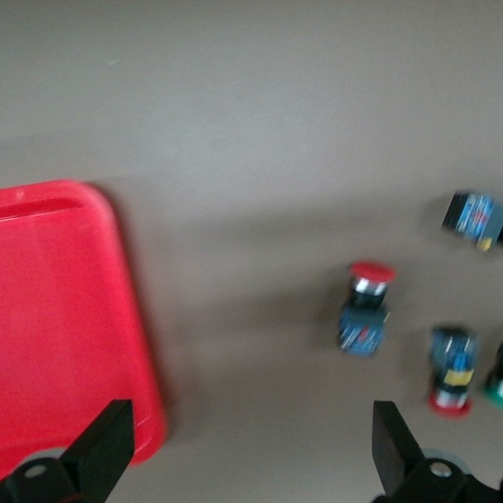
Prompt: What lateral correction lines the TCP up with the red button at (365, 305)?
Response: right: 85 millimetres

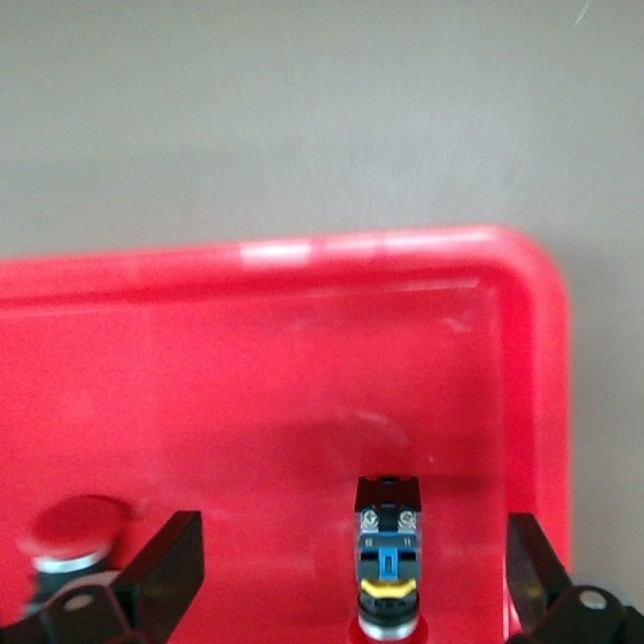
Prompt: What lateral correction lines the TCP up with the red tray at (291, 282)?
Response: left: 34 millimetres

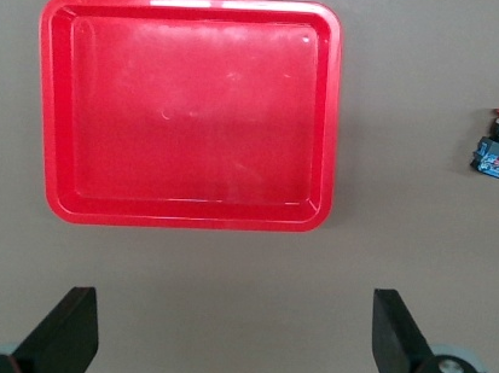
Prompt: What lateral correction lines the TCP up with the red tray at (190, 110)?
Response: left: 80 millimetres

